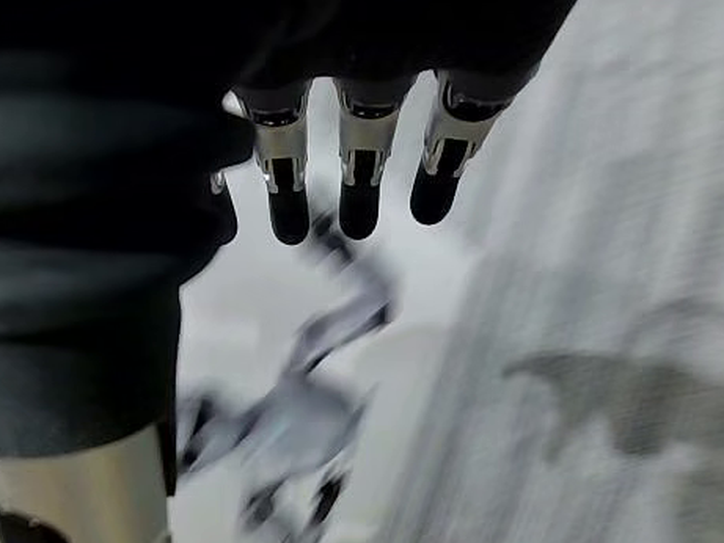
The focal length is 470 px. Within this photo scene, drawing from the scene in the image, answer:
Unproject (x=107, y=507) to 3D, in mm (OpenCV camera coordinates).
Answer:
(-34, 31, 58)

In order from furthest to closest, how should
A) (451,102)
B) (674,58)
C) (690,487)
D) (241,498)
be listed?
(674,58), (690,487), (241,498), (451,102)

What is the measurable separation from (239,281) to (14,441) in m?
0.29

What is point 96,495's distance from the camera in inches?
2.19

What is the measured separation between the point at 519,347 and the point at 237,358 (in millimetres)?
350

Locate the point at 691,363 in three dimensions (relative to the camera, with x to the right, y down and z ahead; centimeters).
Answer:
(31.6, 9.0, 47.2)

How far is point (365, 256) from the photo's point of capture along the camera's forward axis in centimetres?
45.5

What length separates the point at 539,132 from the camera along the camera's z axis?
601mm

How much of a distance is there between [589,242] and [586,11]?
0.28 m

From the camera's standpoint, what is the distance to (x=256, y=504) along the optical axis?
396mm

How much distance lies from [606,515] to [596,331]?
0.617ft

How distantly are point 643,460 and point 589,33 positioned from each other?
477mm

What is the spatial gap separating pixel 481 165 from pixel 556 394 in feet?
0.98

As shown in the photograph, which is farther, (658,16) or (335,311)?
(658,16)

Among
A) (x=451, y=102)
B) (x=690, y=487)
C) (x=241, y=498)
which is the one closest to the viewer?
(x=451, y=102)

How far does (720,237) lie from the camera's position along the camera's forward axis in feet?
1.58

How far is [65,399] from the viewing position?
4.9cm

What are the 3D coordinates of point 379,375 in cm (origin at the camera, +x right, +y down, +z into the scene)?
(1.9, 11.6, 51.9)

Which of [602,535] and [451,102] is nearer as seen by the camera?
[451,102]

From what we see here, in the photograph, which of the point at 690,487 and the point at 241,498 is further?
the point at 690,487

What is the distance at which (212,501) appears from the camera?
0.35 m

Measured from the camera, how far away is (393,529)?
594 millimetres

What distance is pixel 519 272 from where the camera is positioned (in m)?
0.58
